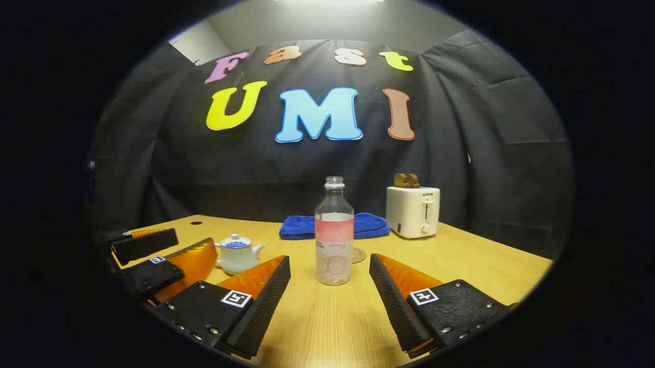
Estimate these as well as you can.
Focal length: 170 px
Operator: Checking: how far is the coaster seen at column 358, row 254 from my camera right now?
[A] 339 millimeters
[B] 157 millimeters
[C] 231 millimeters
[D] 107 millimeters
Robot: [A] 339 millimeters
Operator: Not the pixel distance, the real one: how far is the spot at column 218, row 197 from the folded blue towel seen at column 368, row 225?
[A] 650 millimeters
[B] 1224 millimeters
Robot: [A] 650 millimeters
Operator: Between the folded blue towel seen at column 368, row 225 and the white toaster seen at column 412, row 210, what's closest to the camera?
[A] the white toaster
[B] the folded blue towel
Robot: [A] the white toaster
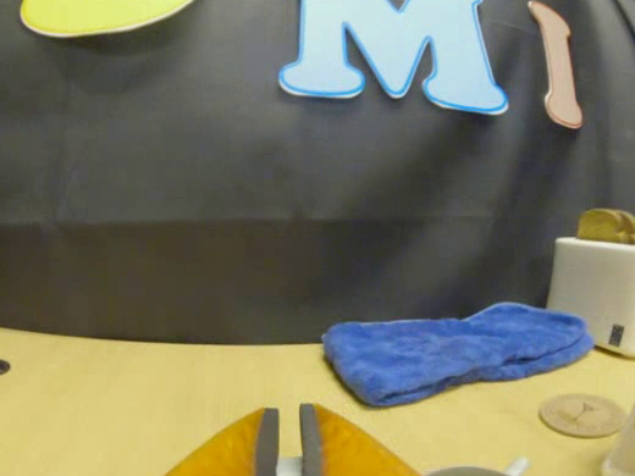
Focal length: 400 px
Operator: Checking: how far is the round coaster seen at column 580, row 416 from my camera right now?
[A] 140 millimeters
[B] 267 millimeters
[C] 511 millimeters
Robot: [B] 267 millimeters
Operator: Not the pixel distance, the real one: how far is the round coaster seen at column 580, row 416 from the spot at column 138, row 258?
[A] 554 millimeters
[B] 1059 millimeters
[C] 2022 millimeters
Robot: [A] 554 millimeters
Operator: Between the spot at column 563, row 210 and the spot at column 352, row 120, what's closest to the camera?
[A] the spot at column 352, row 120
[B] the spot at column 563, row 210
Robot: [A] the spot at column 352, row 120
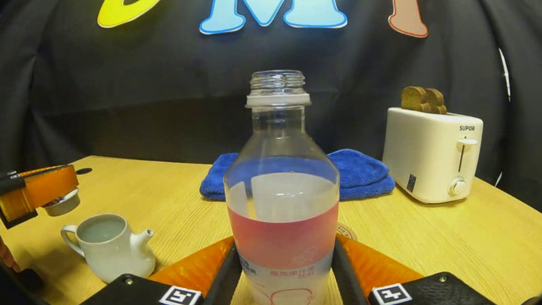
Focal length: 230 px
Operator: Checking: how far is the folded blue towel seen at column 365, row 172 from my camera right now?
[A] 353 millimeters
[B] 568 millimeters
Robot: [A] 353 millimeters
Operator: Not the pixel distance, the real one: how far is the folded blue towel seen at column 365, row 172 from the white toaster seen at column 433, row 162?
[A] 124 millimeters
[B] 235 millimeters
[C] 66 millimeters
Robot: [A] 124 millimeters
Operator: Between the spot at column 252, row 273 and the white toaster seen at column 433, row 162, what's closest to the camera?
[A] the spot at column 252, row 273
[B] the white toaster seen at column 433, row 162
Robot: [A] the spot at column 252, row 273
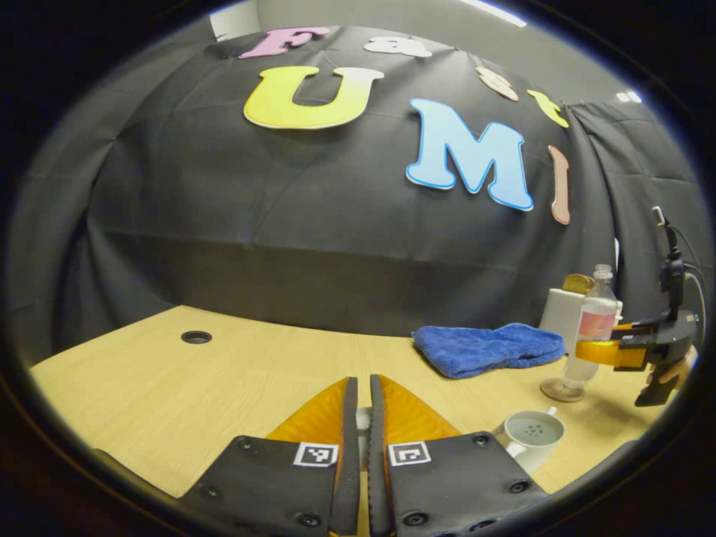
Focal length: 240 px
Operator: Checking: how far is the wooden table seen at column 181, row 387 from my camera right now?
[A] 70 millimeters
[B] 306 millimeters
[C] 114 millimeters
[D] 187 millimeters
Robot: [D] 187 millimeters
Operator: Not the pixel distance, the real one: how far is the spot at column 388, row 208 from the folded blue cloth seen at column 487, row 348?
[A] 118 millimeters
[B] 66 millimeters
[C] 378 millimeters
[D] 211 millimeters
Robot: [C] 378 millimeters
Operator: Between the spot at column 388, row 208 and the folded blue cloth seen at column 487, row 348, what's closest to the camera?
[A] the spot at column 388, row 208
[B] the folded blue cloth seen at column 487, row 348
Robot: [B] the folded blue cloth seen at column 487, row 348
